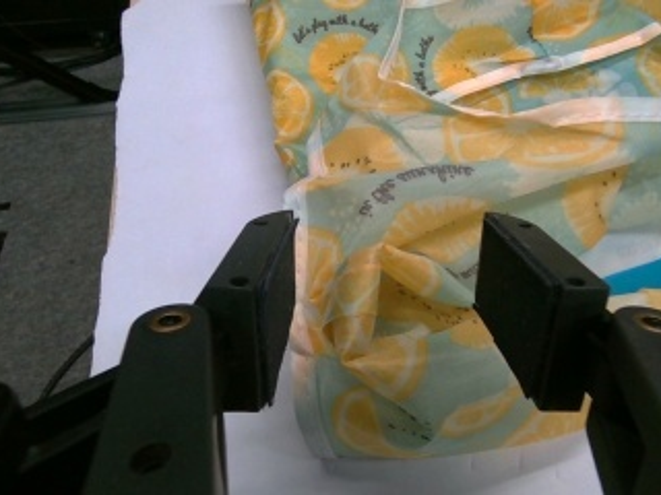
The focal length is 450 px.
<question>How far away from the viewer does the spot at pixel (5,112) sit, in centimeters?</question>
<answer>approx. 125.4 centimeters</answer>
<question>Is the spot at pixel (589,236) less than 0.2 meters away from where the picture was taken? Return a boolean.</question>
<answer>true</answer>
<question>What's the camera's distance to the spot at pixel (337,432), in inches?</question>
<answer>approx. 5.5 inches</answer>
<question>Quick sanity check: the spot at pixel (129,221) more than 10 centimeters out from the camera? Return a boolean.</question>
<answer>true</answer>
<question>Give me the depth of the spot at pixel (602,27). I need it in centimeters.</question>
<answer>approx. 21.0 centimeters</answer>
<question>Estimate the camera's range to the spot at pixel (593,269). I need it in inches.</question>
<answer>approx. 7.1 inches</answer>
